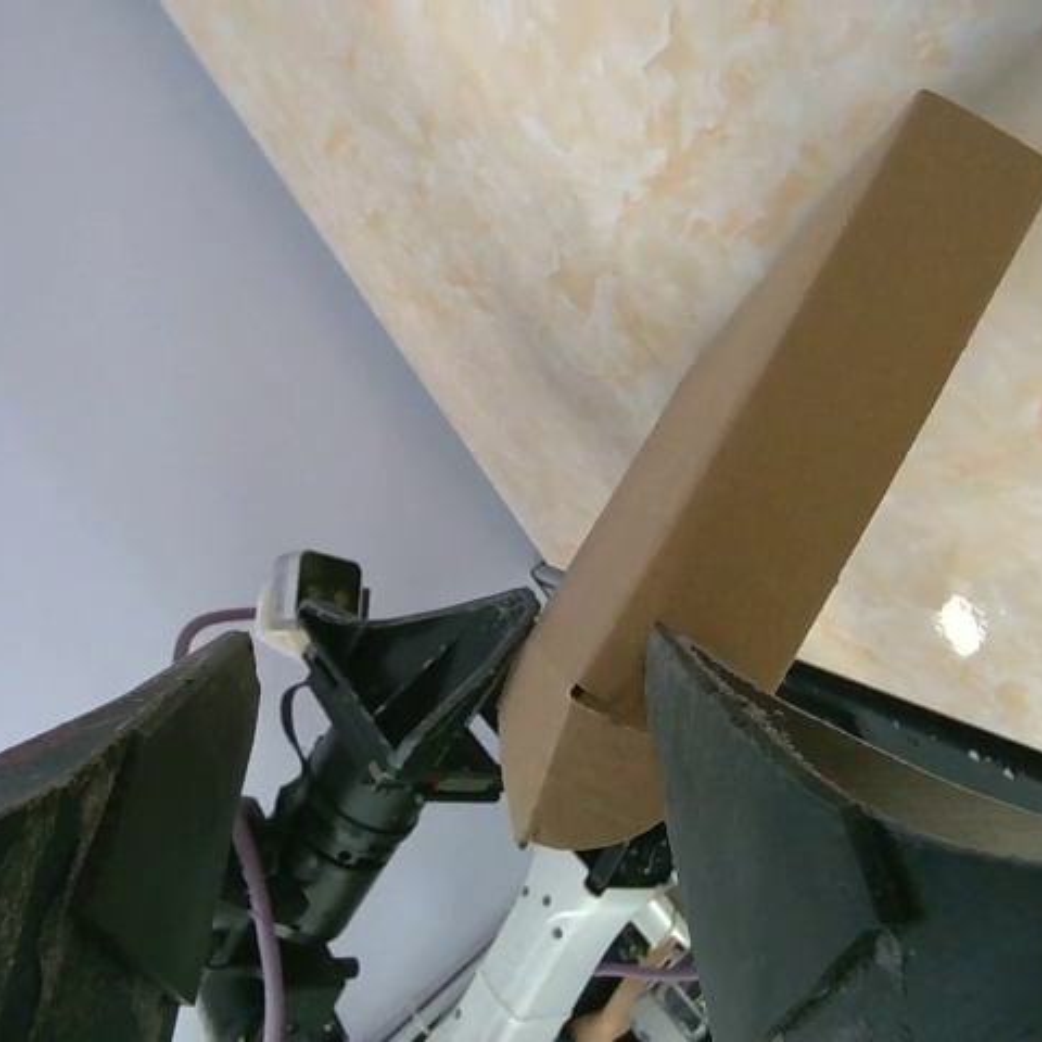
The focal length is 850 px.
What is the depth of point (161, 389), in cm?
69.7
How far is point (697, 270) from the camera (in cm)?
32.0
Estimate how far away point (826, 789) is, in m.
0.08
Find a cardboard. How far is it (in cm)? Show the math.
Location: (726, 532)
Edge pixels: (547, 843), (971, 115)
Size in pixels = √((971 - 547)² + (843 - 115)²) = 842 px
True size ≈ 15.3 cm
Depth = focal length · true size / size in pixels = 850 · 15.3 / 842 = 15.4 cm
